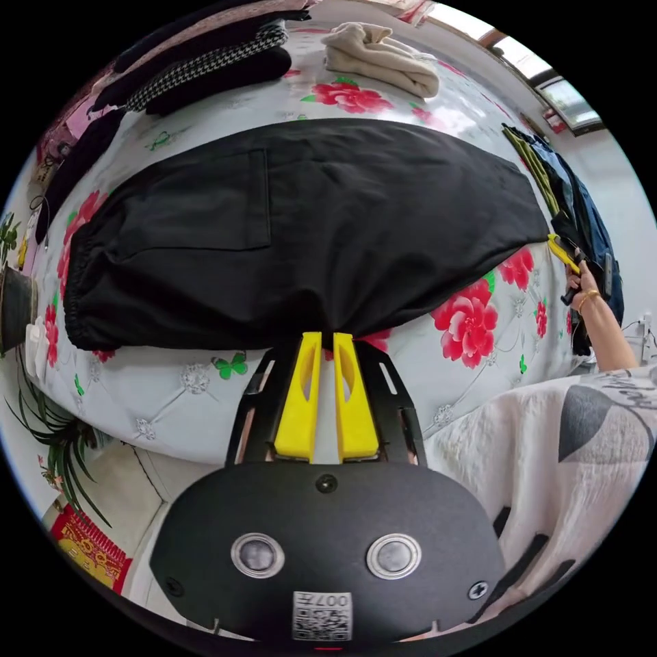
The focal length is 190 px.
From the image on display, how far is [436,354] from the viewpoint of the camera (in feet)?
0.799

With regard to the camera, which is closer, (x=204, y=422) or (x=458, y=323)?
(x=204, y=422)

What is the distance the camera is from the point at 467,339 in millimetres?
253

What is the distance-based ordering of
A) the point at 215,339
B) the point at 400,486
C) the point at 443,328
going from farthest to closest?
the point at 443,328, the point at 215,339, the point at 400,486

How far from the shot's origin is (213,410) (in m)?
0.195

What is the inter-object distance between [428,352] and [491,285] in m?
0.180

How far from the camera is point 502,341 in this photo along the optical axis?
27.0cm

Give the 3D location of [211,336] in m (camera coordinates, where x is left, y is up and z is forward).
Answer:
(0.132, -0.002, 0.186)

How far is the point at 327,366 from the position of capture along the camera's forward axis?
0.681 ft

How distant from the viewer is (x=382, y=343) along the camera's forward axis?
22.9 centimetres

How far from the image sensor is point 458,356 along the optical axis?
250 mm

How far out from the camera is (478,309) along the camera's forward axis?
10.06 inches

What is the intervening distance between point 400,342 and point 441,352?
0.231ft

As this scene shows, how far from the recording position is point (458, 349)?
0.821 feet

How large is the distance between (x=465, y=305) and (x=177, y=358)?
402 mm

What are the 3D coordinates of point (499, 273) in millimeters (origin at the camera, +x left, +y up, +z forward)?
(-305, 110, 260)

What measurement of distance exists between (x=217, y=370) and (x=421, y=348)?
25.5 centimetres

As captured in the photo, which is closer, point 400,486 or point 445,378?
point 400,486

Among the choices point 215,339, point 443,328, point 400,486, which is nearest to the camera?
point 400,486

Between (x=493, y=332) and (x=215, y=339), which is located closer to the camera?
(x=215, y=339)

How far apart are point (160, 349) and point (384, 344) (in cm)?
28.0

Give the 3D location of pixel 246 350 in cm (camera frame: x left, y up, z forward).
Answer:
(9.6, -1.9, 20.4)

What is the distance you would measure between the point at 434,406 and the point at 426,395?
25 mm
